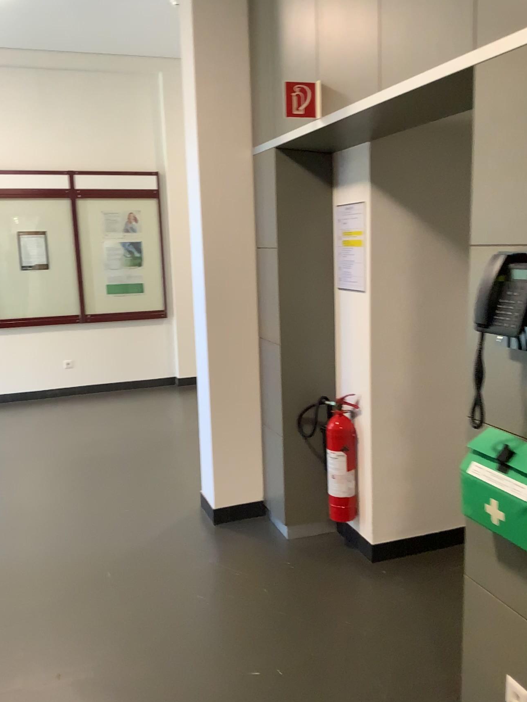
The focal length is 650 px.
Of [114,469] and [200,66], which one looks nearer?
[200,66]

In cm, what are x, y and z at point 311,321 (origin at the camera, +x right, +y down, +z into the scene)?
(25, -15, 344)

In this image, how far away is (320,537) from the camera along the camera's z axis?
3.58 m

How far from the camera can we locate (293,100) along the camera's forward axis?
2767 mm

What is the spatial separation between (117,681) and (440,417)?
191 centimetres

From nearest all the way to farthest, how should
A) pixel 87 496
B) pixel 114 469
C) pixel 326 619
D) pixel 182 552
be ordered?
pixel 326 619 < pixel 182 552 < pixel 87 496 < pixel 114 469

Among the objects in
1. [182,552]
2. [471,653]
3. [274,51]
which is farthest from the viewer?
[182,552]

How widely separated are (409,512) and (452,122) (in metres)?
1.92

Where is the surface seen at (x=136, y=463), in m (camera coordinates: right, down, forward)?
(-0.94, 0.83, 4.85)

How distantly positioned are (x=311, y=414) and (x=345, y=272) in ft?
2.55

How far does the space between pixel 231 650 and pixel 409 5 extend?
2.44 metres

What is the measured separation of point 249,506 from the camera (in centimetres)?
383

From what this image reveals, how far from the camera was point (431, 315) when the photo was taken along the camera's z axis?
3211 mm

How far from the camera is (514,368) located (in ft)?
5.68

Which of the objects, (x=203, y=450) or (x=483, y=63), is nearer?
(x=483, y=63)

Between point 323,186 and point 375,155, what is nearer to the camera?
point 375,155

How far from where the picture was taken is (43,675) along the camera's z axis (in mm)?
2504

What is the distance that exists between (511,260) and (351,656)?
5.70 ft

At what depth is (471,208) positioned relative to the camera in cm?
181

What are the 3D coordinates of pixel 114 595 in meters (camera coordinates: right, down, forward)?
(-0.69, 1.13, 3.04)

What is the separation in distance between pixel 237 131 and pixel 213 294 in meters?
0.90

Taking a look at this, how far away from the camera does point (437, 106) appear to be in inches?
90.2

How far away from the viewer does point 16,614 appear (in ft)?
9.60
